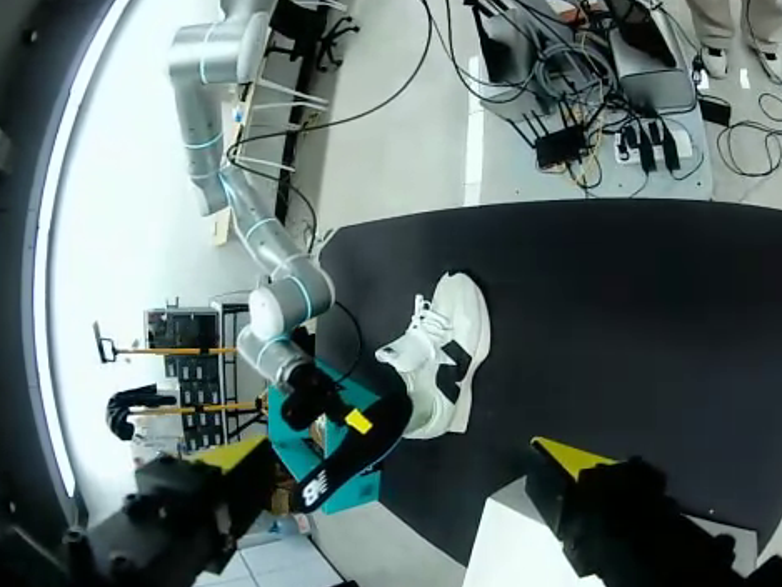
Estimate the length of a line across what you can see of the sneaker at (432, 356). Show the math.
Real size ≈ 23.4 cm
Edge pixels: (432, 299), (432, 437)
Size in pixels = 437 - 299 = 138 px
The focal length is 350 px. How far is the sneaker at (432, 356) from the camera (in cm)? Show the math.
Depth = focal length · real size / size in pixels = 350 · 23.4 / 138 = 59.3 cm
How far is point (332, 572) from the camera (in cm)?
265.4
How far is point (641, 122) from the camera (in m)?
0.77
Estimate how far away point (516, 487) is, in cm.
41.7
